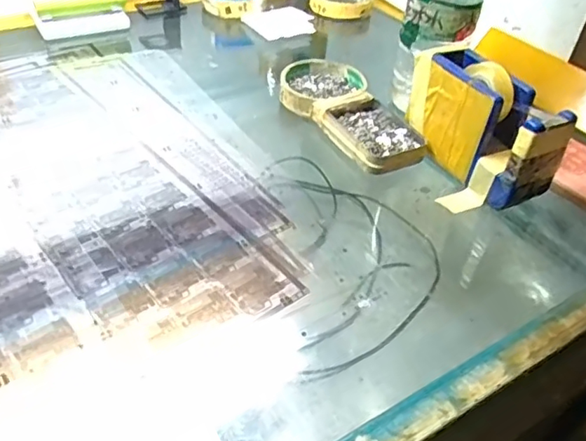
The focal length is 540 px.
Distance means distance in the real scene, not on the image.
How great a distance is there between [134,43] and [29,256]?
0.461 metres

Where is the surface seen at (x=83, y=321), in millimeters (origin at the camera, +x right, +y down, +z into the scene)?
(-124, 59, 321)

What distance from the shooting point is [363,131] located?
1.613 feet

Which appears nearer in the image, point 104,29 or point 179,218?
point 179,218

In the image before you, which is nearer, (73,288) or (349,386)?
(73,288)

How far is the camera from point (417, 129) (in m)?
0.487

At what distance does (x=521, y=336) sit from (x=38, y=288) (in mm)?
304

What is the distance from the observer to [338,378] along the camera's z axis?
496 mm

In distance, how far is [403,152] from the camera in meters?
0.461

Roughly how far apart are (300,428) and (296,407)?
0.66 inches

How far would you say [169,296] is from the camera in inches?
13.46

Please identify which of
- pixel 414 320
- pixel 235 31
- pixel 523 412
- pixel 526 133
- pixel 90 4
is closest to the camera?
pixel 526 133

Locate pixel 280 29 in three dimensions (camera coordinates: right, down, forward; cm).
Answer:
(-1.5, -24.0, 68.5)

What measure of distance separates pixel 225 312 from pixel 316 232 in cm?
32.3

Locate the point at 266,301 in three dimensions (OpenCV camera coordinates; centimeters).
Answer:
(-1.7, 5.1, 34.3)

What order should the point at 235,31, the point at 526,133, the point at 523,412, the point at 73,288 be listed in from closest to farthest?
the point at 73,288 < the point at 526,133 < the point at 523,412 < the point at 235,31

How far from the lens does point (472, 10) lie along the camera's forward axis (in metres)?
0.471

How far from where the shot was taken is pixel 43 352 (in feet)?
1.000

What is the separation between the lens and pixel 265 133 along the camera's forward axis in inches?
32.58

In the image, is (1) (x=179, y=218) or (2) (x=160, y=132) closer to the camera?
(1) (x=179, y=218)

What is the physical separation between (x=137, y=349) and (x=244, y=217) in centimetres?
13.1

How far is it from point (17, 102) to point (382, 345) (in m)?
0.411

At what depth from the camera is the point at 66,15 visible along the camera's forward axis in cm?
62.3
